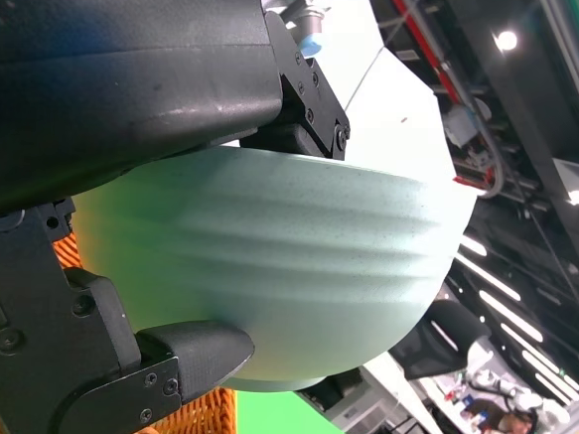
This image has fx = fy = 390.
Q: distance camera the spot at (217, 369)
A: 9.3 cm
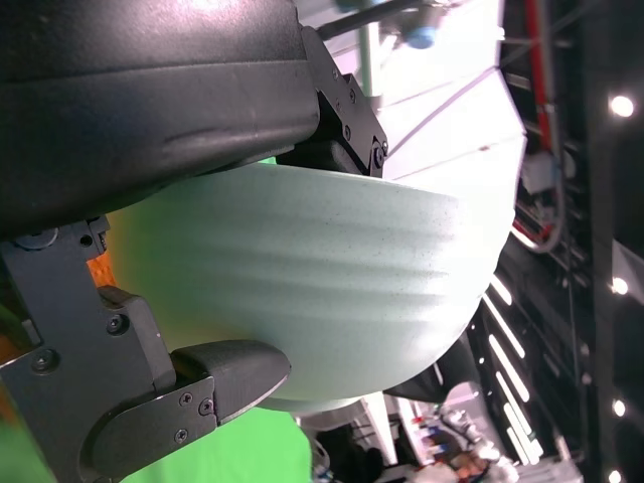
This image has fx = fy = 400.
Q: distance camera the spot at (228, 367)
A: 11.7 cm
